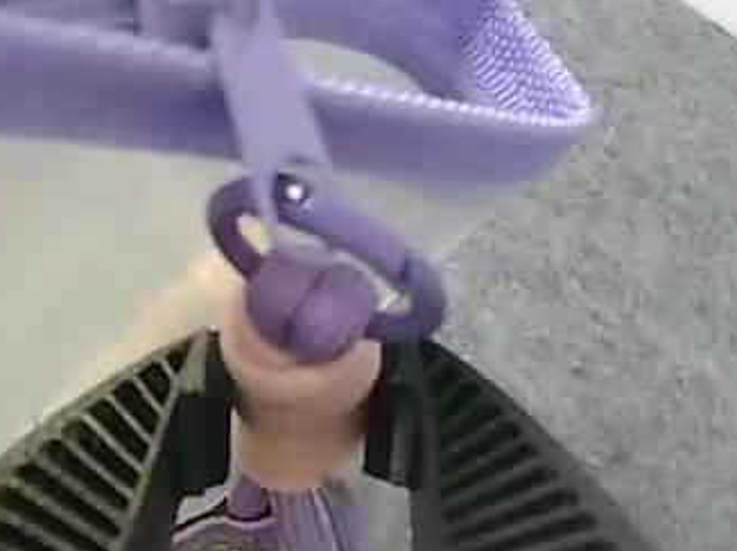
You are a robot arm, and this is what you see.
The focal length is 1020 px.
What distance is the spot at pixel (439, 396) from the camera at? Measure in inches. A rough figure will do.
5 in

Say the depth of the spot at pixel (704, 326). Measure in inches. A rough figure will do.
14 in

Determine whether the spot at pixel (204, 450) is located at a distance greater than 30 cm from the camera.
no

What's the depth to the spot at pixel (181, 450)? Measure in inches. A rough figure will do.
5 in

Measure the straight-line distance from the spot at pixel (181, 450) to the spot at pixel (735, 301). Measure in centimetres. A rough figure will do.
29 cm

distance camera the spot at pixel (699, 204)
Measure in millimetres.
387 mm

